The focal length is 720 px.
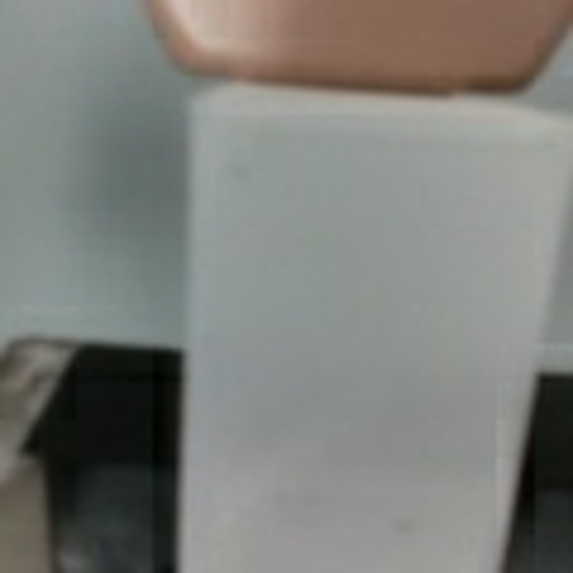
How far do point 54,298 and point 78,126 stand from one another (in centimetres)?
5.2

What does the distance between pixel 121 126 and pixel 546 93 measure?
111mm

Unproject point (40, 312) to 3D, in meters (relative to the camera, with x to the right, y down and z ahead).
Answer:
(-0.081, 0.001, 0.220)

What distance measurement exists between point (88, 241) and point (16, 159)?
1.12 inches

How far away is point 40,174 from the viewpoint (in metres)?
0.203

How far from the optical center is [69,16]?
18.6cm

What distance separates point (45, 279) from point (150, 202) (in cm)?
4.0

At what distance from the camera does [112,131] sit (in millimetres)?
199

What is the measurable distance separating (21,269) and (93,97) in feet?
0.183

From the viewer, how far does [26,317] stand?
8.67 inches

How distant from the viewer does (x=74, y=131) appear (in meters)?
0.198

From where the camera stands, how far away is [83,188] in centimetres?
20.5

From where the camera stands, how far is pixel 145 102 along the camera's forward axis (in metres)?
0.195

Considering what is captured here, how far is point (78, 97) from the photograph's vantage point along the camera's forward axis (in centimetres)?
19.5

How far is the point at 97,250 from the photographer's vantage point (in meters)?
0.212

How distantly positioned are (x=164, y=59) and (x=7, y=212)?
6.3 centimetres

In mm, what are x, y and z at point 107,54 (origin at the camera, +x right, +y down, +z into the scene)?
(-52, -66, 189)

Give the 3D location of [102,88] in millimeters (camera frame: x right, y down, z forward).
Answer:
(-55, -59, 193)
